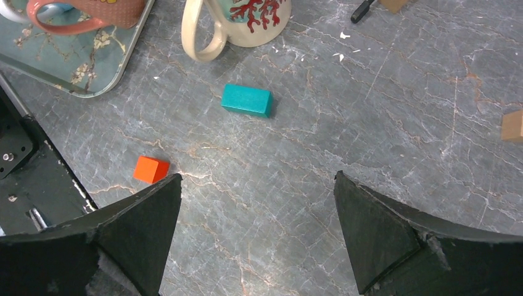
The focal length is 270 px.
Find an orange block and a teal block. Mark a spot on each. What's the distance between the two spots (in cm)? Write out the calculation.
Orange block: pixel (151, 169), depth ≈ 29.0 cm
Teal block: pixel (244, 100), depth ≈ 27.9 cm
Offset in the image plane ≈ 12.6 cm
Depth offset = 29.0 - 27.9 = 1.1 cm
Straight-line distance = sqrt(offset in the image plane^2 + depth offset^2) = sqrt(12.6^2 + 1.1^2) = 12.6 cm
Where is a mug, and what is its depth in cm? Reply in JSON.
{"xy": [251, 21], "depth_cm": 26.6}
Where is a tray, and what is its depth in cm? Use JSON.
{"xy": [75, 61], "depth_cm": 34.7}
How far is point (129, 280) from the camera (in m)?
0.090
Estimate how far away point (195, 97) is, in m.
0.317
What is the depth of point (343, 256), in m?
0.270
